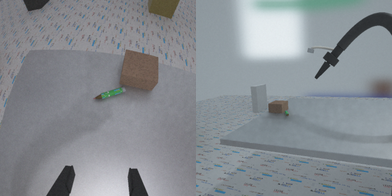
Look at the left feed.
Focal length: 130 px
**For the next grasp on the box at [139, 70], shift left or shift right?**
right

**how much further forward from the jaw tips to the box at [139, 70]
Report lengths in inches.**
Estimated 11.6 in.

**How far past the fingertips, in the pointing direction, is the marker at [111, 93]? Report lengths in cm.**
Estimated 29.0 cm.

